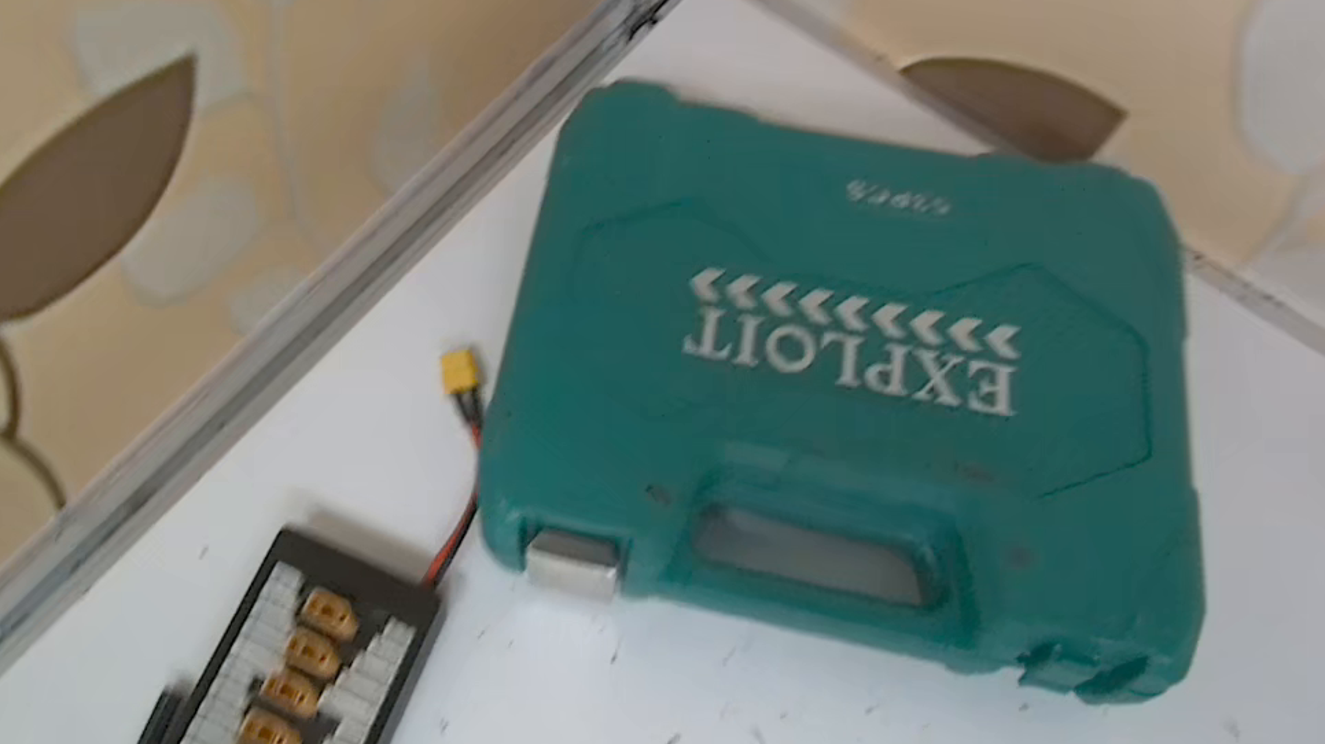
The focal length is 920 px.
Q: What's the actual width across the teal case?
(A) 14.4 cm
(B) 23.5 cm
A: (B)
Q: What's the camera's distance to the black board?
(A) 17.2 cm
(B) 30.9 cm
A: (B)
